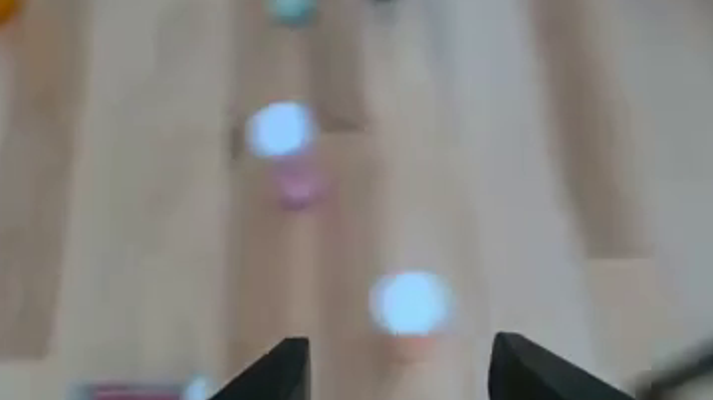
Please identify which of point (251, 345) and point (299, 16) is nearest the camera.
point (251, 345)
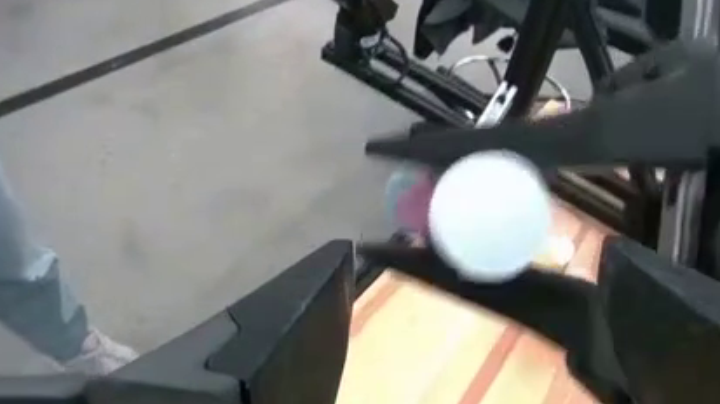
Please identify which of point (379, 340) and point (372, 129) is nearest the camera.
point (379, 340)
